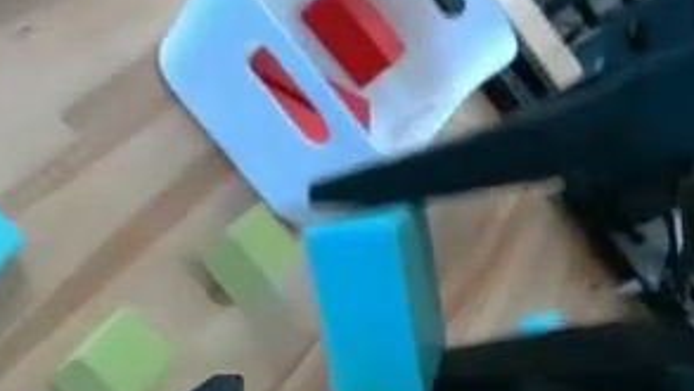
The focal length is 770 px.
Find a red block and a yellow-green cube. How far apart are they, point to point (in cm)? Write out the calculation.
Red block: pixel (344, 17), depth ~ 45.4 cm
Yellow-green cube: pixel (107, 380), depth ~ 27.2 cm
Difference across the image ~ 21.1 cm
Depth difference = 45.4 - 27.2 = 18.2 cm
Distance = sqrt(difference across the image**2 + depth difference**2) = sqrt(21.1**2 + 18.2**2) = 27.9 cm
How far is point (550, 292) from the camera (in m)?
0.535
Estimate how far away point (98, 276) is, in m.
0.314
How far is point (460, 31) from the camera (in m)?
0.479
